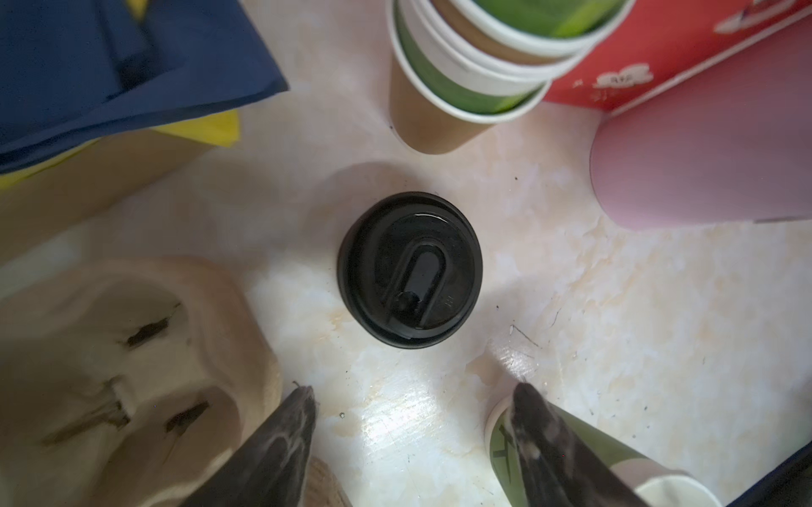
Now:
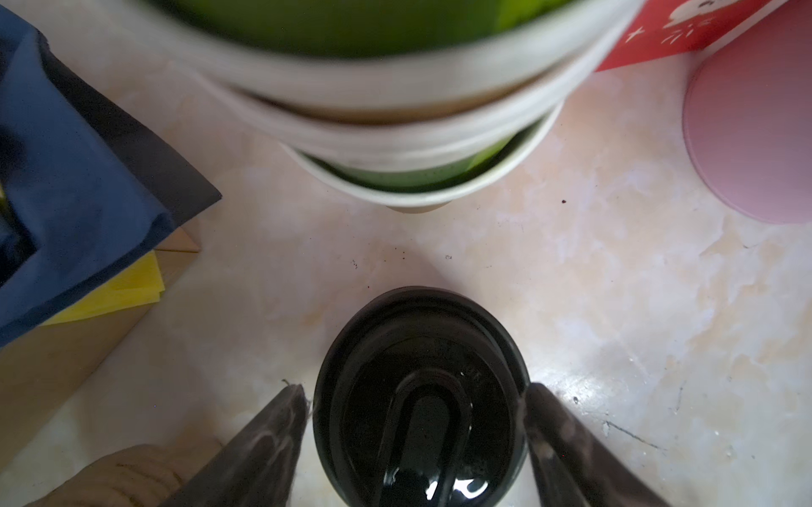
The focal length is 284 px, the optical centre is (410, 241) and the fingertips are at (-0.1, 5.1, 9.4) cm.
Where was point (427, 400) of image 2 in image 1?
[427, 254]
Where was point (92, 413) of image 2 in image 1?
[99, 242]
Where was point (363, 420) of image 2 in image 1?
[386, 257]
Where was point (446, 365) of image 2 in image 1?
[440, 237]
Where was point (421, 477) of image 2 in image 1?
[416, 296]
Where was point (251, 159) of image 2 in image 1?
[302, 73]
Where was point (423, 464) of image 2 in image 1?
[419, 289]
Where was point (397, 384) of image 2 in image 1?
[410, 241]
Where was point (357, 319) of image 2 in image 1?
[380, 206]
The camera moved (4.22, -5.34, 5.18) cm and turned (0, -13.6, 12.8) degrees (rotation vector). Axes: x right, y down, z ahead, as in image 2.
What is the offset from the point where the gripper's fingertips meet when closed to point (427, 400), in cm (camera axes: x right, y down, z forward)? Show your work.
Same point in image 1: (427, 254)
Lens distortion: small
With the camera's turn undone = (427, 254) rotated by (0, 13.6, -12.8) degrees = (499, 243)
Shift in y = 243 − 400 = -157 px
Pixels from centre = 243 − 241 = 2 px
Depth = (focal length × move down − pixels from centre × move ahead) ÷ shift = (284 × (-5.34) − 2 × 5.18) ÷ (-157) = (-1516.56 − 10.36) ÷ (-157) = -1526.92 ÷ (-157) = 9.7 cm
Right of the camera ≈ 0.6 cm
Down from the camera ≈ 5.1 cm
Offset = (right, down, depth) − fingertips = (0.6, 5.1, 9.7) − (-0.1, 5.1, 9.4) = (0.7, 0.0, 0.3) cm
Between the fingers? yes
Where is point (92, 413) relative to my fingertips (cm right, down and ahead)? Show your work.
Same point in image 1: (99, 242)
Lens distortion: small
With the camera's turn undone = (99, 242) rotated by (0, 13.6, -12.8) degrees = (224, 291)
Shift in x = 224 − 92 = 132 px
Pixels from centre = 224 − 410 = -186 px
Depth = (focal length × move right − pixels from centre × move ahead) ÷ shift = (284 × 4.22 − (-186) × 5.18) ÷ 132 = (1198.48 − (-963.48)) ÷ 132 = 2161.96 ÷ 132 = 16.4 cm
Right of the camera ≈ -18.4 cm
Down from the camera ≈ 9.3 cm
Offset = (right, down, depth) − fingertips = (-18.4, 9.3, 16.4) − (-0.1, 5.1, 9.4) = (-18.3, 4.2, 7.0) cm
Between the fingers? no
